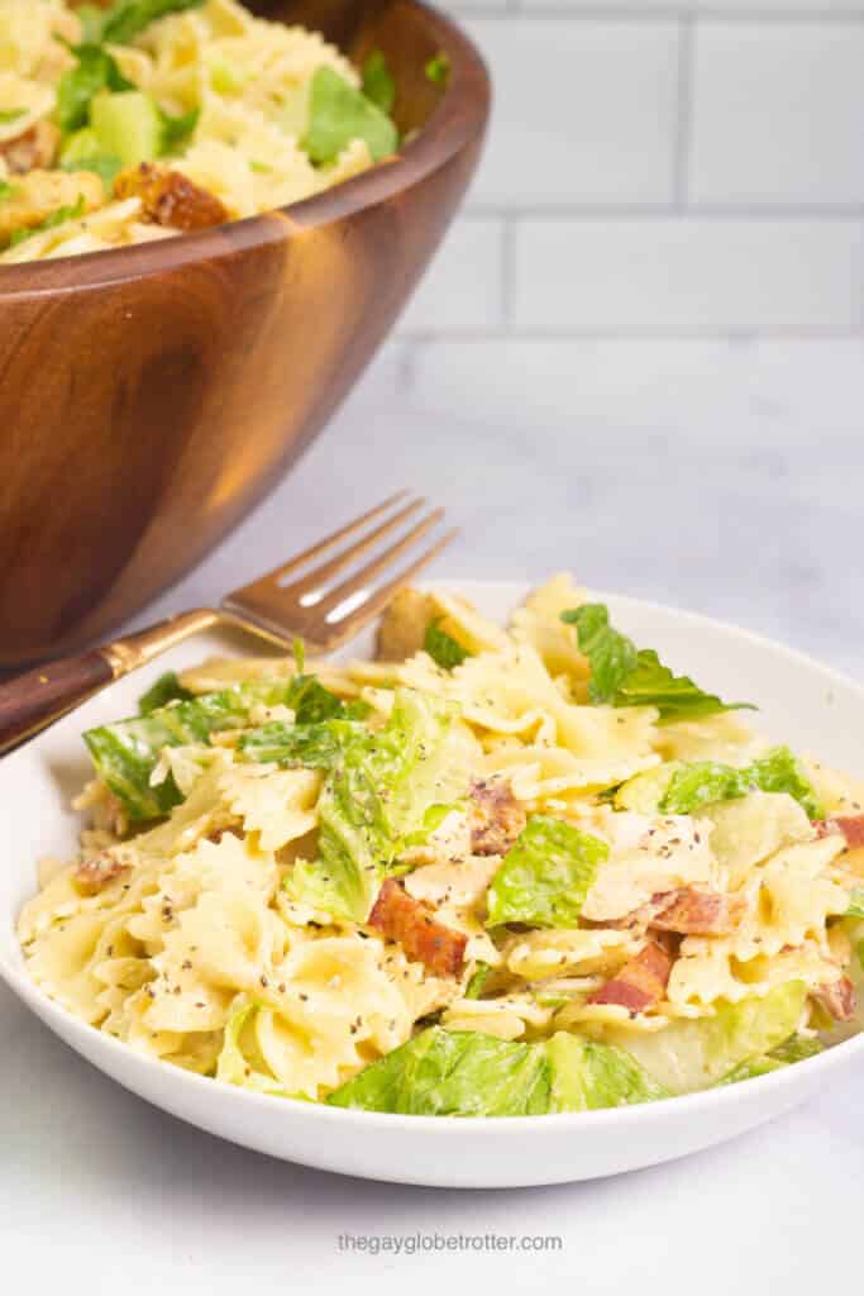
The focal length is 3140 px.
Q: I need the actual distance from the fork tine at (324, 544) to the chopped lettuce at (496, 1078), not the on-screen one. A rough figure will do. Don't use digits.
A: Twenty-three centimetres
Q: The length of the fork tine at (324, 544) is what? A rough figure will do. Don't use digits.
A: Five centimetres
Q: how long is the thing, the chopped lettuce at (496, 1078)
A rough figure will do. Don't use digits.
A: Six centimetres
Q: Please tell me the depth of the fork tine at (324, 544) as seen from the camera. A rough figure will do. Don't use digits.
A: Eighty-one centimetres
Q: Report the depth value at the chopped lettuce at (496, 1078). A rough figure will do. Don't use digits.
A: Sixty-two centimetres
